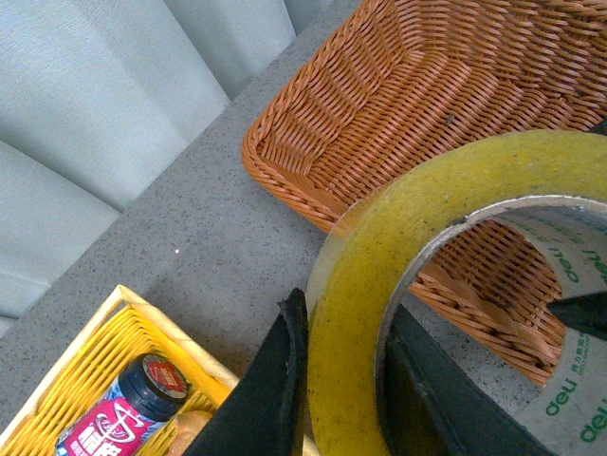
The depth of the basket near (398, 85) is 34.3 centimetres.
Judging by eye, the point at (492, 343) is 19.3 centimetres from the camera.
As for the point at (235, 307) and the point at (570, 336), the farther away is the point at (235, 307).
